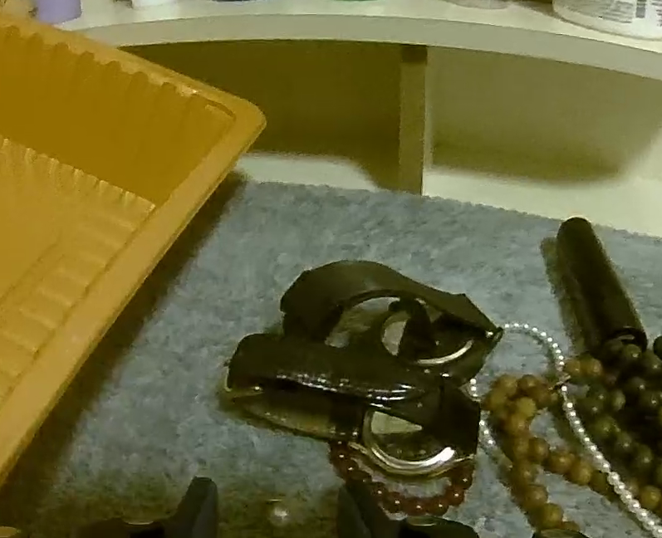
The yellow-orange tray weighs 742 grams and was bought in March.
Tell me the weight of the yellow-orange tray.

The yellow-orange tray weighs 742 grams.

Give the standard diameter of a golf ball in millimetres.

A standard golf ball is at least about 42.7 millimetres in diameter.

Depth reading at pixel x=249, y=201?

31.6 cm

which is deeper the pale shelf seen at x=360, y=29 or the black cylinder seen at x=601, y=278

the pale shelf

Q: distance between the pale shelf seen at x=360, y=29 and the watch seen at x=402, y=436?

18.4 cm

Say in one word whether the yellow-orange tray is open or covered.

Open

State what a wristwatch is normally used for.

A wristwatch is normally used for telling the time.

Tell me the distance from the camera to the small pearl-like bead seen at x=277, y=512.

16.9 cm

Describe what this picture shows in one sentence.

Two watches with dark straps, several strings of beads and a black cylinder lie on a grey-blue fuzzy surface, with a yellow-orange tray on the left and a pale shelf behind.

